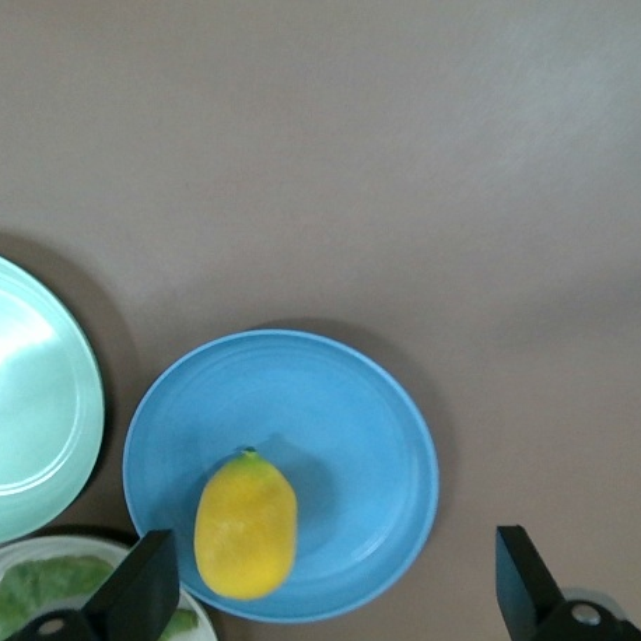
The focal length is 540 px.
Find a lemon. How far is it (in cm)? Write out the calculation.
Position in the image: (245, 531)
Opposite edges: (240, 599), (251, 448)
Size in pixels = sqrt((251 - 240)^2 + (599 - 448)^2) = 151 px
Real size: about 8.8 cm
Depth = focal length * real size / size in pixels = 540 * 8.8 / 151 = 31.5 cm
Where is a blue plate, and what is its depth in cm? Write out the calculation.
Position in the image: (294, 395)
Opposite edges: (184, 357), (382, 591)
Size in pixels = sqrt((382 - 184)^2 + (591 - 357)^2) = 307 px
Real size: about 19.6 cm
Depth = focal length * real size / size in pixels = 540 * 19.6 / 307 = 34.5 cm
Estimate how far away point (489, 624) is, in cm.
38.1
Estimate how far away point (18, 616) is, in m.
0.344
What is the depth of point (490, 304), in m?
0.338
